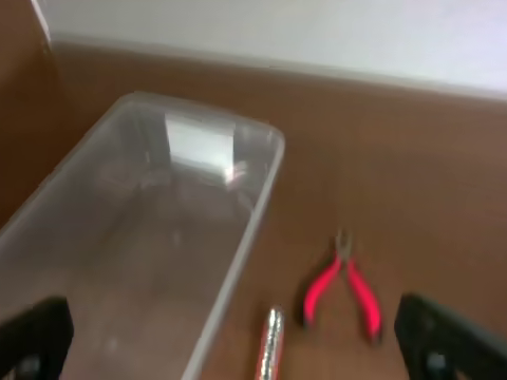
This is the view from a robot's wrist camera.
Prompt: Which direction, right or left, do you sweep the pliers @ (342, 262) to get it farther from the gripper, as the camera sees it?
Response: Right

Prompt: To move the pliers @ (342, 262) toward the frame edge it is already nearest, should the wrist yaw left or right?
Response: Left

